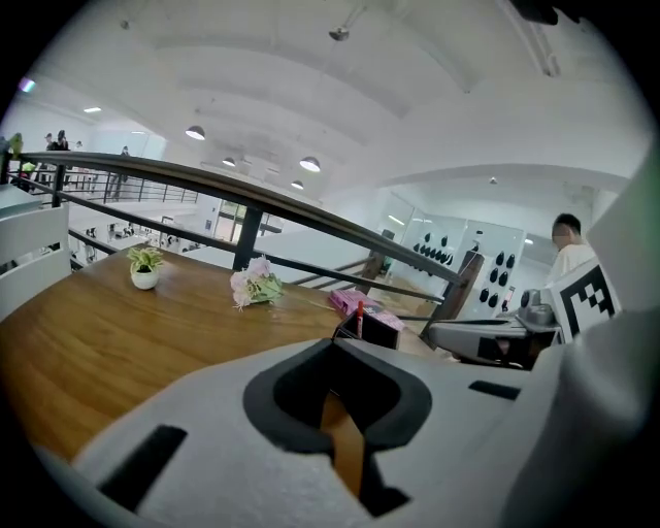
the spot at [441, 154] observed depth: 1.50 metres
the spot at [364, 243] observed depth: 0.67 metres
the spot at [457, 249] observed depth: 2.82 metres
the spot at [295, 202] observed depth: 0.52 metres
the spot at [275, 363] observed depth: 0.07 metres
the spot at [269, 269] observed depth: 0.37 metres
